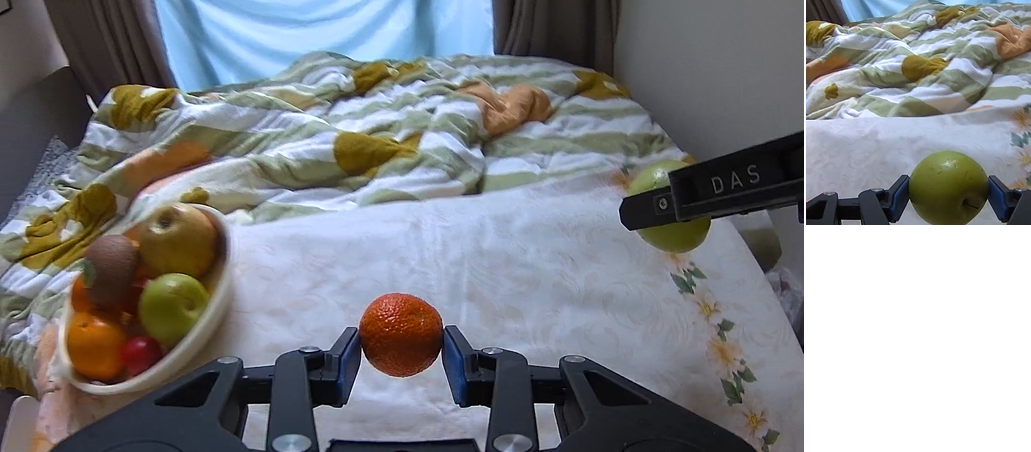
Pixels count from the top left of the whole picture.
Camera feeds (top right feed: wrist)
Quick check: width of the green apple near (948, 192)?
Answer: approx. 1.8 inches
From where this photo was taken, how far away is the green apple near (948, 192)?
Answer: approx. 4.4 inches
